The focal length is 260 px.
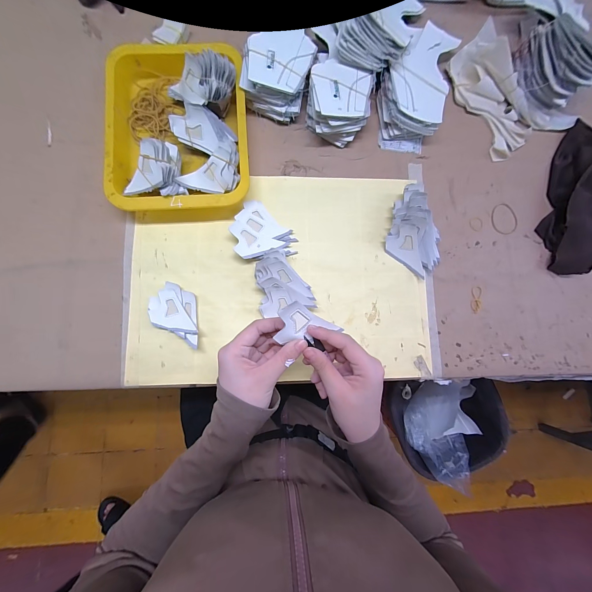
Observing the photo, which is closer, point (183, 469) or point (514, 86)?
point (183, 469)

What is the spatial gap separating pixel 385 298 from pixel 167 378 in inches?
13.36

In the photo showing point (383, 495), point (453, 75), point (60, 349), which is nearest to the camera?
point (383, 495)

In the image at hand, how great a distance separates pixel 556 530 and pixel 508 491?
29.3 cm

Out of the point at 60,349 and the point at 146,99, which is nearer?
the point at 60,349

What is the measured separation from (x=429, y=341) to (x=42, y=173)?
63.5cm

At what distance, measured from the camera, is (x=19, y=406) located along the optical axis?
2.978 ft

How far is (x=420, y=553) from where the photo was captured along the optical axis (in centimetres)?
21.7

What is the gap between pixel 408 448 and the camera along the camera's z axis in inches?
29.64

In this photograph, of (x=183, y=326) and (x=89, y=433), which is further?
(x=89, y=433)

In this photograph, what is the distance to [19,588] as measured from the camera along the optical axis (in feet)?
2.88

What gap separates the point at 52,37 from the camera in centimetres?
42.0

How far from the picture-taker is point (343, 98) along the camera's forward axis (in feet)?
1.28

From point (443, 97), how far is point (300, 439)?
1.833 ft

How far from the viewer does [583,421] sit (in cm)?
110.0

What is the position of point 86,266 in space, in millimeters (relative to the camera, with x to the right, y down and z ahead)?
(-307, -43, 386)

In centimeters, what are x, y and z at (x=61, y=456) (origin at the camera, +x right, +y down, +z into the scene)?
(-86.2, 59.0, 96.9)

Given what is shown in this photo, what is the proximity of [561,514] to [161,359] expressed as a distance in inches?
68.57

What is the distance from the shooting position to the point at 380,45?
387 mm

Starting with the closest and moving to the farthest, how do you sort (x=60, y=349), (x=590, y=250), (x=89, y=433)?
(x=60, y=349), (x=590, y=250), (x=89, y=433)

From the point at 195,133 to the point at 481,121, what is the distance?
46.7 centimetres

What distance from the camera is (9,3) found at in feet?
1.38

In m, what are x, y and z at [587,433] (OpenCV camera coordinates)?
(1.180, 0.557, 1.069)
